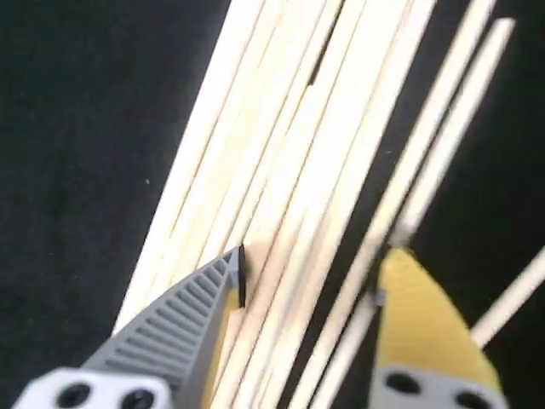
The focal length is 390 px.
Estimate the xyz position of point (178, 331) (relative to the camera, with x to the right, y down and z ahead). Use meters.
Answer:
(-0.021, 0.032, 0.094)

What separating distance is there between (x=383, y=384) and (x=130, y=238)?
0.266ft

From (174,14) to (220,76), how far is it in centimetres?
2.1

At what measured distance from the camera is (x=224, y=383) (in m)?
0.123

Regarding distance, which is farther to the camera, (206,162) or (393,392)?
(206,162)

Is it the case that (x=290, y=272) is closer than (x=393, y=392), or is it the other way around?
(x=393, y=392)

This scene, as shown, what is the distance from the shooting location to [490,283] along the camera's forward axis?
115mm

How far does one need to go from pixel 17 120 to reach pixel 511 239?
0.490 ft

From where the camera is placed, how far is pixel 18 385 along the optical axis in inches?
5.11

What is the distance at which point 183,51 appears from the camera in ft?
0.360

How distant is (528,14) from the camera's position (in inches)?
4.11

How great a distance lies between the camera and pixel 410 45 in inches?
4.12

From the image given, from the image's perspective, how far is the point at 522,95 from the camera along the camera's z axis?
0.107m

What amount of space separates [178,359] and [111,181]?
0.188ft

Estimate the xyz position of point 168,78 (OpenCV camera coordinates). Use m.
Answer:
(-0.027, -0.035, 0.111)

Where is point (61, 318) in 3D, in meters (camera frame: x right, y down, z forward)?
(-0.065, 0.038, 0.125)

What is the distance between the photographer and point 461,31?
106 millimetres

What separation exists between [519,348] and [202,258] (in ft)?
0.330

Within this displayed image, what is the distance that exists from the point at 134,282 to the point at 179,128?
0.161ft

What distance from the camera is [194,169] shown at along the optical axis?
0.368ft
